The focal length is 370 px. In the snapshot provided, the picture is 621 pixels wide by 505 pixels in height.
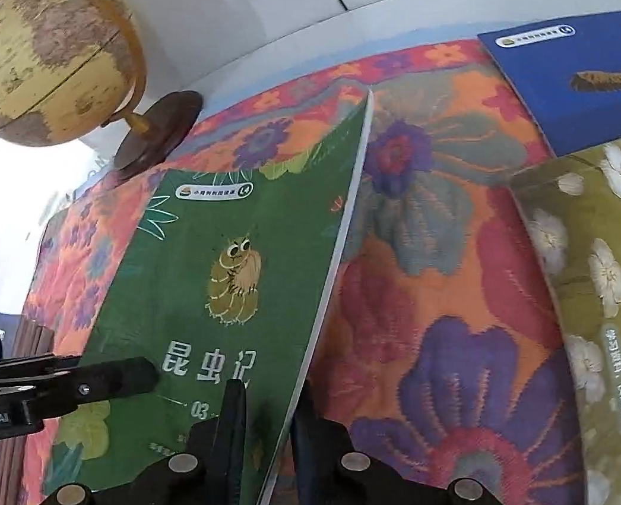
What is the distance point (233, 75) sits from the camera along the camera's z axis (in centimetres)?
35.9

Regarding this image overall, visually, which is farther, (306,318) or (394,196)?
(394,196)

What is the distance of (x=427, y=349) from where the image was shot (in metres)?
0.126

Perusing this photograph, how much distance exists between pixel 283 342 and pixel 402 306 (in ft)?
0.159

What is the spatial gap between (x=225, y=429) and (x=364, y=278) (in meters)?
0.089

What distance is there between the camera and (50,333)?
0.984ft

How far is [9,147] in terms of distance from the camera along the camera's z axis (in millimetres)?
1212

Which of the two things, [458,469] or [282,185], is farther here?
[282,185]

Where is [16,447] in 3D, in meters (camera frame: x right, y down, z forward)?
(-0.290, 0.188, 0.235)

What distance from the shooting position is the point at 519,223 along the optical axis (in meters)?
0.129

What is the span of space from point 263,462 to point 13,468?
338mm

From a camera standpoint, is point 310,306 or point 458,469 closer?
point 458,469

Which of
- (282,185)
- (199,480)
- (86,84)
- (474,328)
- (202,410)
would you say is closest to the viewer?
(199,480)

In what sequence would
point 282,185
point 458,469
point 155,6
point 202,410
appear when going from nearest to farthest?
point 458,469
point 202,410
point 282,185
point 155,6

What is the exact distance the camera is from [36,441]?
232mm

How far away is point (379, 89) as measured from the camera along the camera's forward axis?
0.211m

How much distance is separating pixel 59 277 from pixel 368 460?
1.327 feet

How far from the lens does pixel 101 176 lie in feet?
1.437

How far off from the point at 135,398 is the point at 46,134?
261 mm

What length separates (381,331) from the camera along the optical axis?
138mm

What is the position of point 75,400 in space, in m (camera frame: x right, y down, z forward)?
(-0.105, 0.064, 0.128)

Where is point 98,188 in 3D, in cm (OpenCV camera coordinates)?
(-27.6, -9.4, 42.1)

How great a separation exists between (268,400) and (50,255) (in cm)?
43.1
